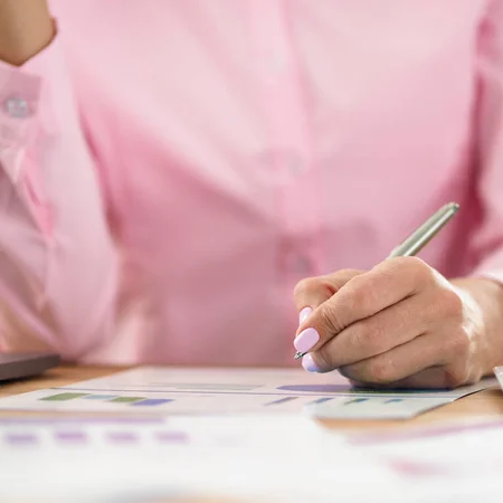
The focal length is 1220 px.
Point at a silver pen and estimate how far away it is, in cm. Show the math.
Position in the image: (420, 237)
Endpoints: (295, 356), (456, 202)
Apparent span = √((456 - 295)² + (356 - 202)²) = 223 px
Physical span ≈ 13.3 cm
Depth = focal length · physical span / apparent span = 1220 · 13.3 / 223 = 72.8 cm
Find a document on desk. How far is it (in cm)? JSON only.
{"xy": [229, 394], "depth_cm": 63.6}
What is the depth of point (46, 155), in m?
0.873
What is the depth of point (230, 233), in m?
0.949
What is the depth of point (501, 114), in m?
0.935
